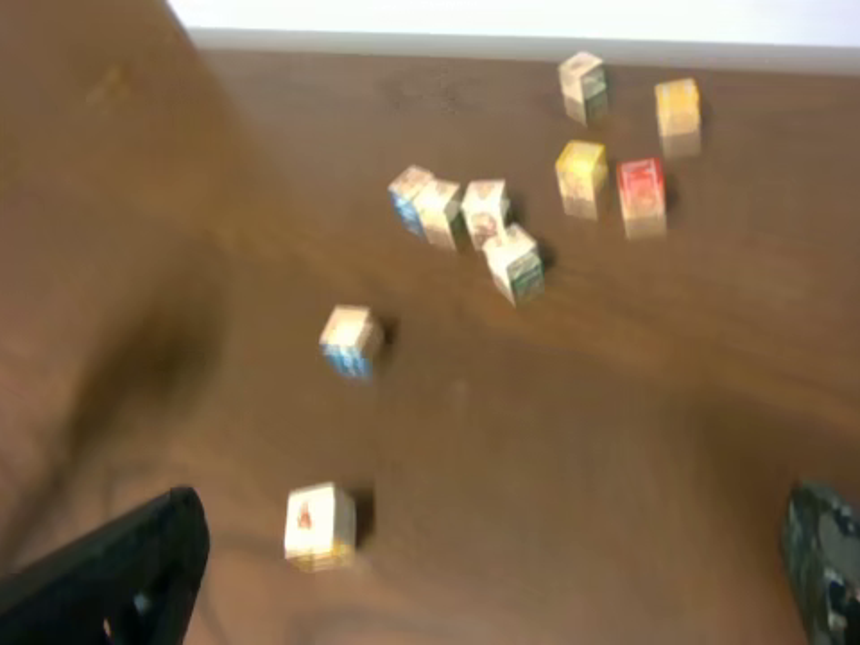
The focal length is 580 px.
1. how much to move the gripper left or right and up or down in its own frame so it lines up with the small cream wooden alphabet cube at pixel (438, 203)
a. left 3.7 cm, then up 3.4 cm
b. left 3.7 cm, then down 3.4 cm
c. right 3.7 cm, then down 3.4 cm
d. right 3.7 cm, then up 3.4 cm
b
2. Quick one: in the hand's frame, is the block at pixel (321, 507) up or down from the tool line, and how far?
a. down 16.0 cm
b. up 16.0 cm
a
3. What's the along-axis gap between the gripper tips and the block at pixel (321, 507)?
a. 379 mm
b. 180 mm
b
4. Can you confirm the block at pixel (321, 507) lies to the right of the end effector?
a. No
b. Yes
a
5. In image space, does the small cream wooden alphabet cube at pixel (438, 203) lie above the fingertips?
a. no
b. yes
b
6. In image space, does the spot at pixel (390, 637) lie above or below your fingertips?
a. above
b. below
b
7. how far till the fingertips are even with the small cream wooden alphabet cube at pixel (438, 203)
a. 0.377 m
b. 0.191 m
a
